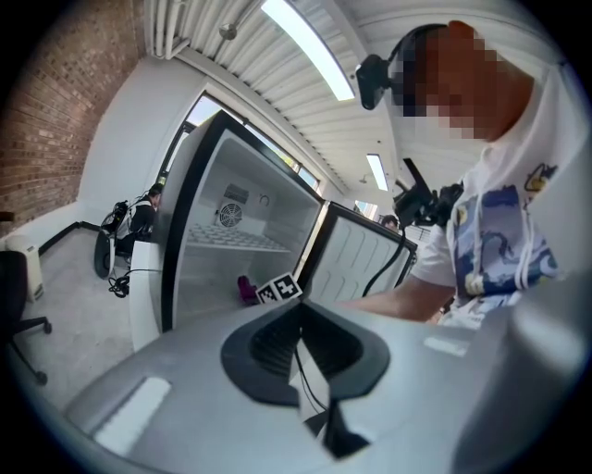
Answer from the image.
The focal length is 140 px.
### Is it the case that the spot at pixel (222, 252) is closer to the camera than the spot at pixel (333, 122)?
yes

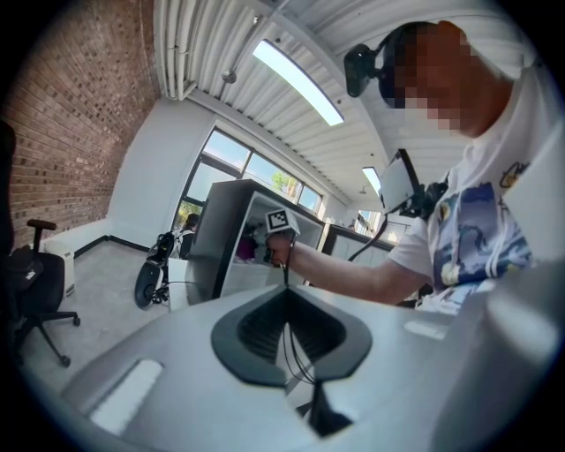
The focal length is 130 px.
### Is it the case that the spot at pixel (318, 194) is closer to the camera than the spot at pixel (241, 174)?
no

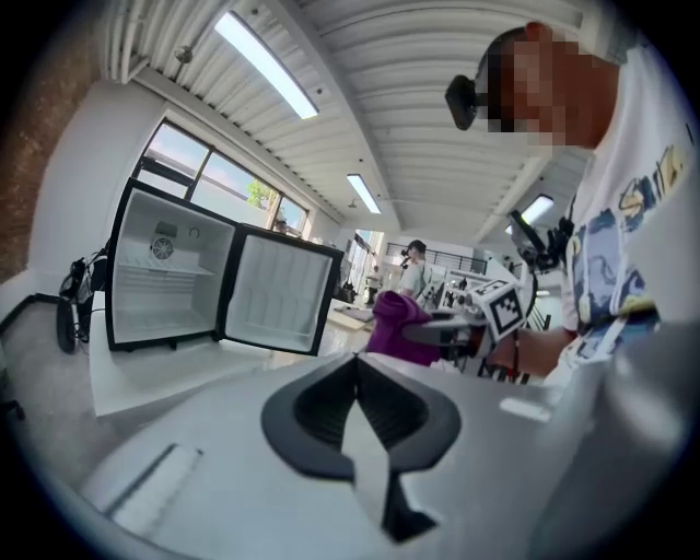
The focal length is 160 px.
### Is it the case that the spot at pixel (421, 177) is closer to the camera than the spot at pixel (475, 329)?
no

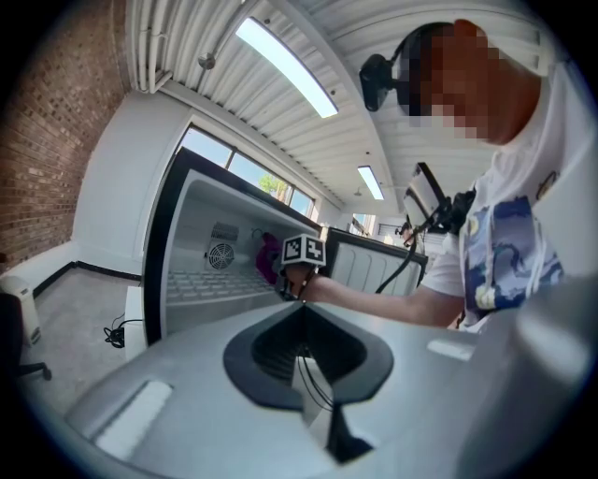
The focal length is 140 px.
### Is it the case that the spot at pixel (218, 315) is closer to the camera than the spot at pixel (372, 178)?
yes

